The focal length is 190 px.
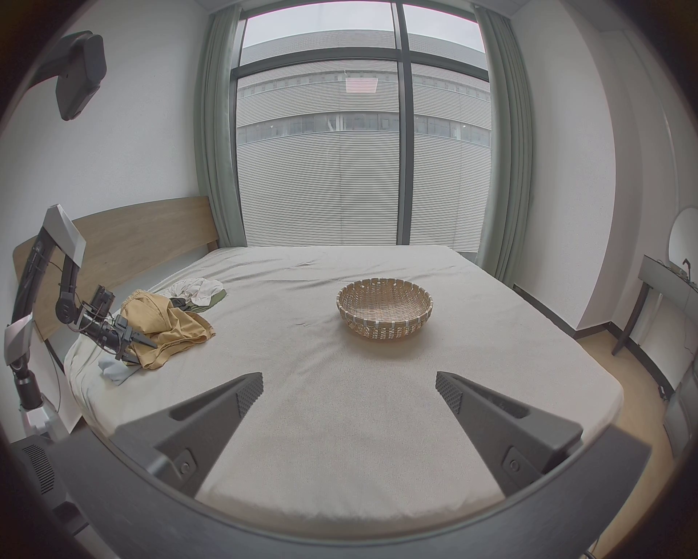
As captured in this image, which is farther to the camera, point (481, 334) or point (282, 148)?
point (282, 148)

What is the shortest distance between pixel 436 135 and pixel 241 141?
1.59m

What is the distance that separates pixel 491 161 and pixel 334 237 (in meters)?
1.45

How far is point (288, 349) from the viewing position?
1.506 ft

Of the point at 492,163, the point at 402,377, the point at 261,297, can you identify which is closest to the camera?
the point at 402,377

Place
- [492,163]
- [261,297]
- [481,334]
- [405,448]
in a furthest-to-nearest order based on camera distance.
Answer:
[492,163], [261,297], [481,334], [405,448]

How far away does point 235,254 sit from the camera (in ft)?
4.15

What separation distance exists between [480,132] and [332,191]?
52.59 inches

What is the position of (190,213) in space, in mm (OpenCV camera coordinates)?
(-1202, -507, 1121)

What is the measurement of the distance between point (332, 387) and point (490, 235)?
5.313 ft

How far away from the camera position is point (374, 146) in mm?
1292

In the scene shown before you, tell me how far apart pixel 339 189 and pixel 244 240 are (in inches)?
35.83

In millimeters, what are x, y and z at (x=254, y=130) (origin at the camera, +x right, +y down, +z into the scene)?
(-793, -1256, 1221)

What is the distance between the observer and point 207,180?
121.6cm

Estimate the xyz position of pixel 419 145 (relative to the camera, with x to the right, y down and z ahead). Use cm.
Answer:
(53.5, -101.1, 118.5)

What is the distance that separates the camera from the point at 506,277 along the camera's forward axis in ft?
4.51

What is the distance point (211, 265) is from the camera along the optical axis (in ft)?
3.51

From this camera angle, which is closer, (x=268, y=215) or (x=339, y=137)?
(x=339, y=137)

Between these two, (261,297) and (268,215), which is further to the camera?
(268,215)

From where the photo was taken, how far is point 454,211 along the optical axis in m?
1.37

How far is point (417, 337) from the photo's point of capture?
1.561ft

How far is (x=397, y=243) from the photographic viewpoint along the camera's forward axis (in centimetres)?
155.0

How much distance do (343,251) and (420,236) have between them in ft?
2.18
